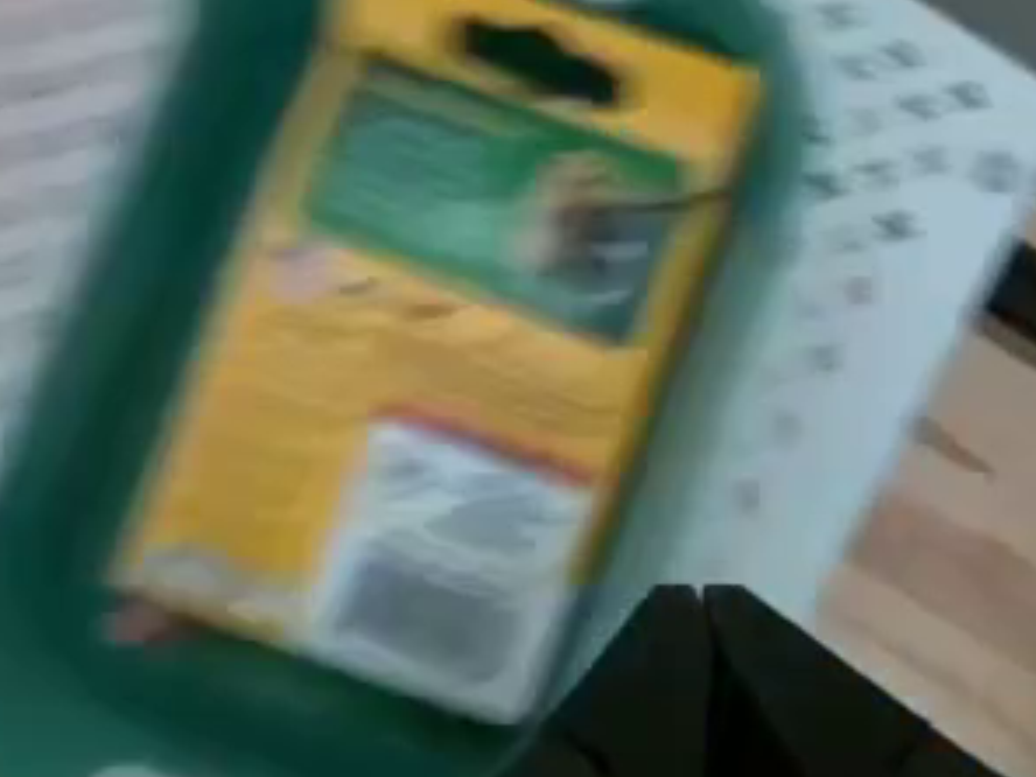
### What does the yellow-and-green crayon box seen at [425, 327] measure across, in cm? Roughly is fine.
Approximately 9 cm

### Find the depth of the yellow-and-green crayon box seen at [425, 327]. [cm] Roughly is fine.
Approximately 22 cm

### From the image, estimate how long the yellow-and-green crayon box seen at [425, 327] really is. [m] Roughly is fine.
Approximately 0.13 m

